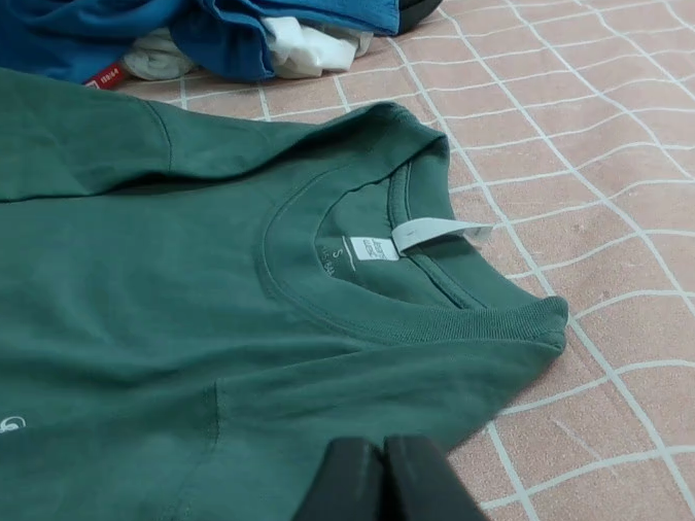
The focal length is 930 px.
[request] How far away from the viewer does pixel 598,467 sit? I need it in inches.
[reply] 12.7 in from the camera.
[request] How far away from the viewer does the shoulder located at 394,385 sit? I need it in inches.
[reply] 14.3 in from the camera.
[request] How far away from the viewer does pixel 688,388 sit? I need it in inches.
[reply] 13.9 in from the camera.
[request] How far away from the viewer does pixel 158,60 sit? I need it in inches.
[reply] 23.8 in from the camera.
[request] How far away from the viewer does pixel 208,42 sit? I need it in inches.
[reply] 23.3 in from the camera.
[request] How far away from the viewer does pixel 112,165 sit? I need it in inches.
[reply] 20.2 in from the camera.
